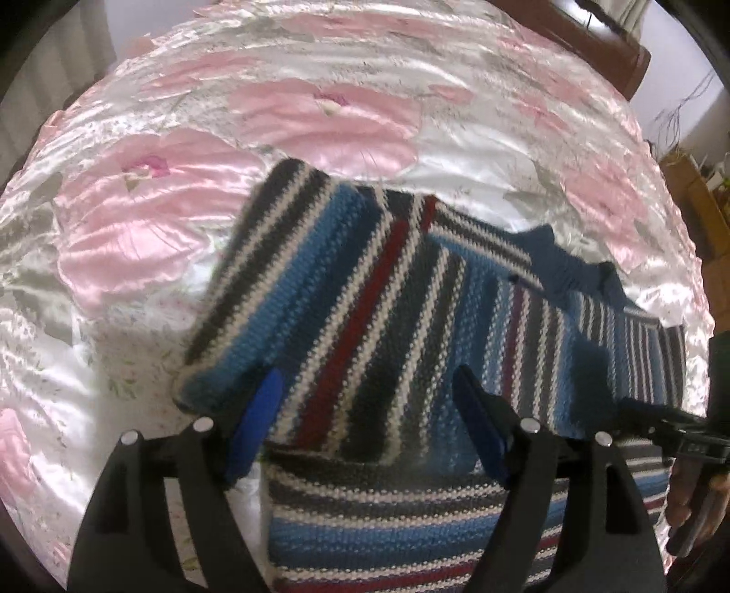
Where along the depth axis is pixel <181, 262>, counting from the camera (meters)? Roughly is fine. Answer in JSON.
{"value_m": 0.15}

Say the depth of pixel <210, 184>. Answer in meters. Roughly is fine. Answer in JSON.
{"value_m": 0.18}

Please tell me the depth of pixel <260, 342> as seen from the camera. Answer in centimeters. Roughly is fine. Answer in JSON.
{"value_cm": 13}

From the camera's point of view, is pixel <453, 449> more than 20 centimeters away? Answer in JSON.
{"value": false}

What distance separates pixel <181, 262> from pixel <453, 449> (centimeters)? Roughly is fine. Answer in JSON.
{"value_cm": 20}

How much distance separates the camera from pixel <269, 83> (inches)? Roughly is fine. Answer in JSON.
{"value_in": 9}

